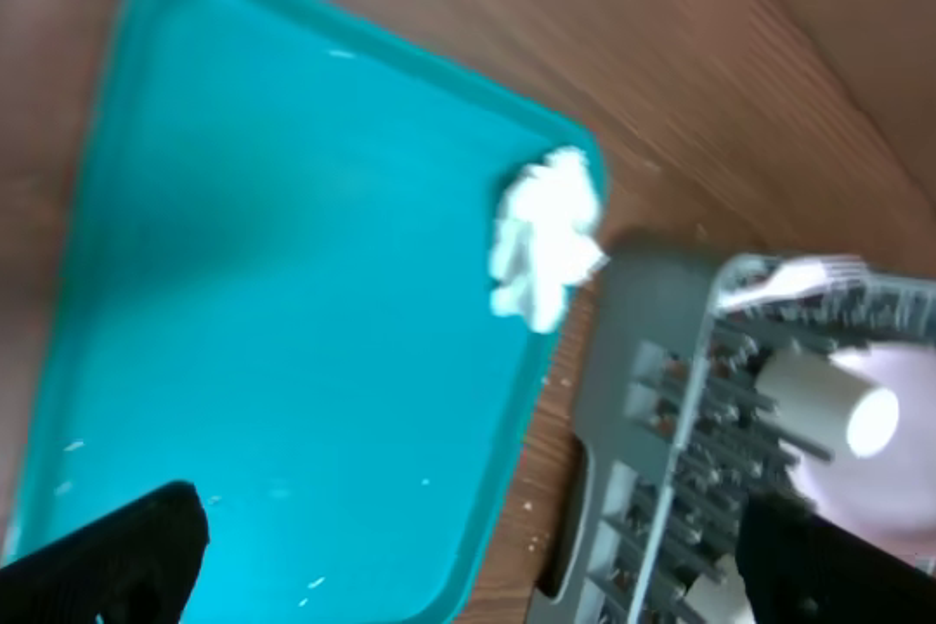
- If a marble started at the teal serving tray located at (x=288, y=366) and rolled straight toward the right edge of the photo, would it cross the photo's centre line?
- Yes.
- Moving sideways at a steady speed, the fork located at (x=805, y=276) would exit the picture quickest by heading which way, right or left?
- Right.
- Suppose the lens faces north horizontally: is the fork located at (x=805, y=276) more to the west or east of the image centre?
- East.
